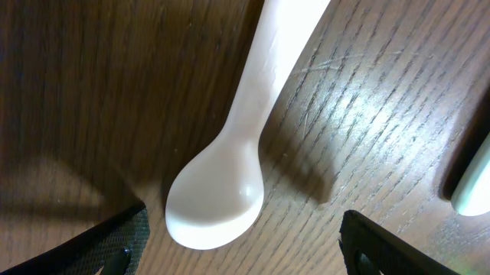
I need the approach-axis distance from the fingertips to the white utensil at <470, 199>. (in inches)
0.5
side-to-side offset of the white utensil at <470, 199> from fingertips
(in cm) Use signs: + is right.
9.6
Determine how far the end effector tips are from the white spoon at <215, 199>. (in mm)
17
